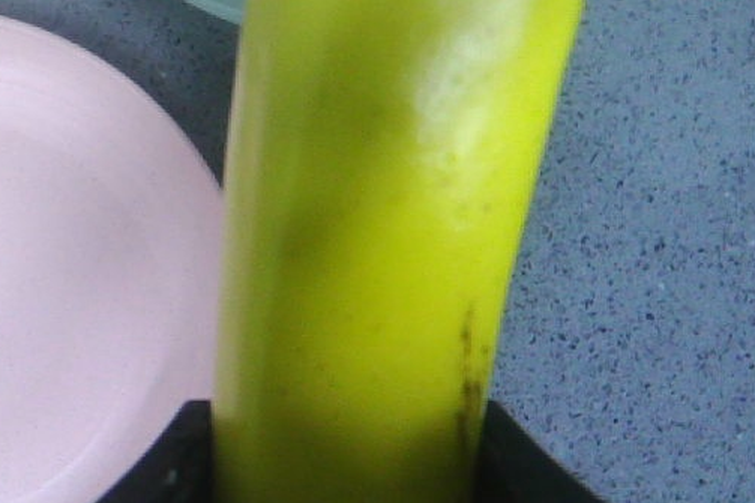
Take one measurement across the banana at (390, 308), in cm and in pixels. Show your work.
True size ≈ 3.6 cm
Edges: (223, 284), (497, 324)
Size in pixels = √((497 − 223)² + (324 − 284)²) = 277 px
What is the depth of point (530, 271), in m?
0.262
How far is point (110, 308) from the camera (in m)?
0.243
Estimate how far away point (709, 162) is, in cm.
27.1
